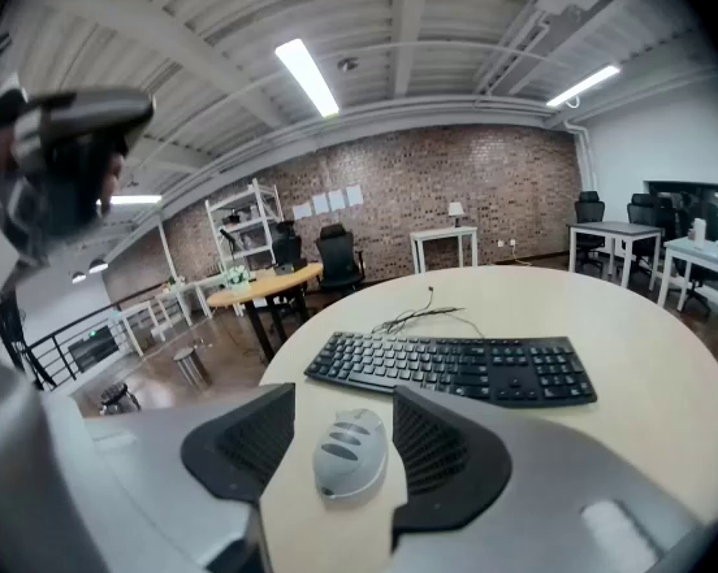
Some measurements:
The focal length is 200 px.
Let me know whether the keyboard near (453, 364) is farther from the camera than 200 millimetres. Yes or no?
yes
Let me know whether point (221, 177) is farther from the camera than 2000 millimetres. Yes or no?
yes
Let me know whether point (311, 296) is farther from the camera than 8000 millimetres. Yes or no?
no
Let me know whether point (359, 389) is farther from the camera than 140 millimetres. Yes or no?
yes
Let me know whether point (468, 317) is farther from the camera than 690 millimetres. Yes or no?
no
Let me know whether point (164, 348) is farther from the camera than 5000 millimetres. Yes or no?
no
